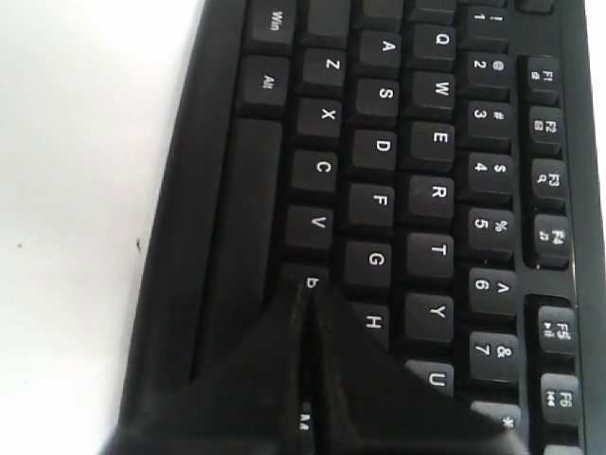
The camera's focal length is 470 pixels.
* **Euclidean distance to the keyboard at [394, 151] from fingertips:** 7.0cm
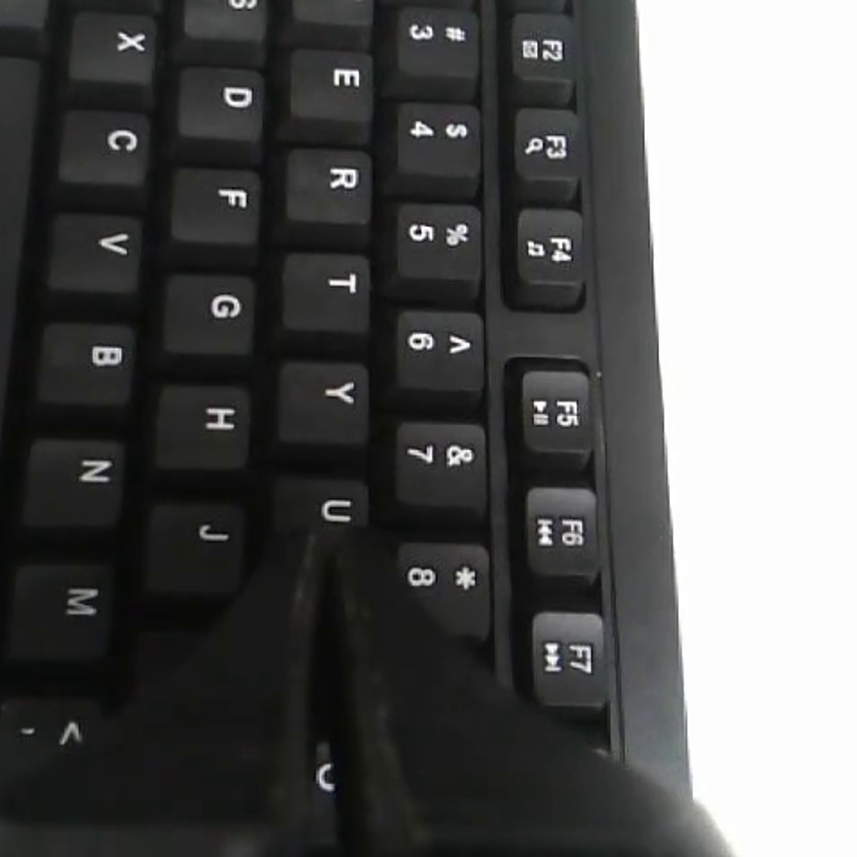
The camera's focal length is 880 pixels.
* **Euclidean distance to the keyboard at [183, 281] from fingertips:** 6.3cm
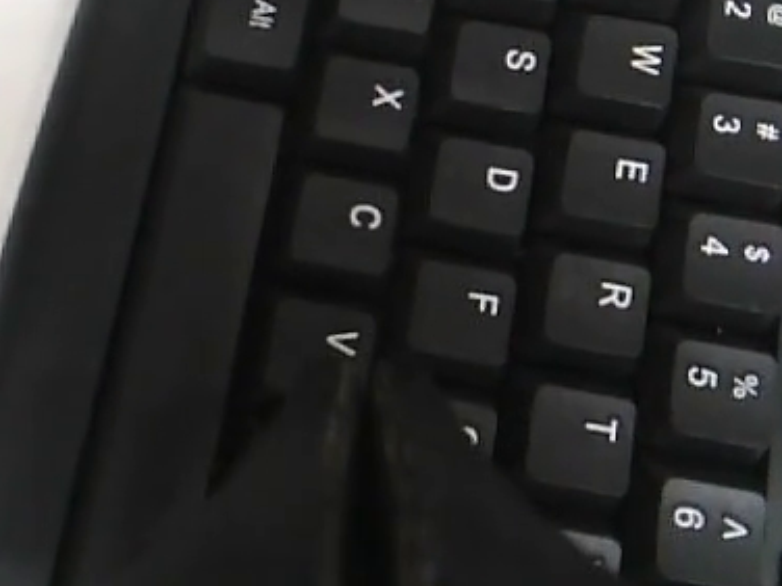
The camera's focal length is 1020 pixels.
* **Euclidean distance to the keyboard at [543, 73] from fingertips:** 7.1cm
